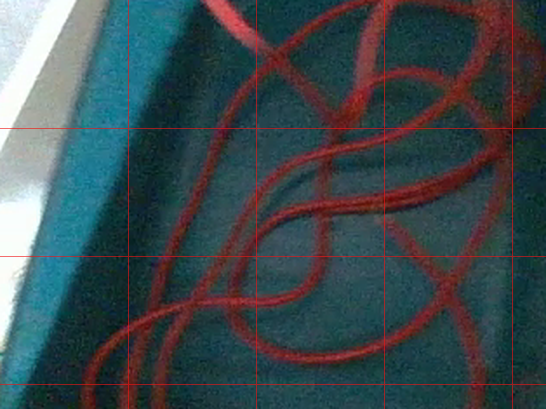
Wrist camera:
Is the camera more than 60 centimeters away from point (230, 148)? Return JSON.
{"answer": false}
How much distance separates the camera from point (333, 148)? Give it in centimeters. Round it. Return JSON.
{"answer_cm": 27}
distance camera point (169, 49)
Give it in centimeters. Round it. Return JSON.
{"answer_cm": 27}
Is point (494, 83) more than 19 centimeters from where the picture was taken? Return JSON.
{"answer": true}
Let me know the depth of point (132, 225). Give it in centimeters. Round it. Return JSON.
{"answer_cm": 26}
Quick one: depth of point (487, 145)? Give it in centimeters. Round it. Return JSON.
{"answer_cm": 26}
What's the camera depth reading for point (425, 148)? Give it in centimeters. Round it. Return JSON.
{"answer_cm": 26}
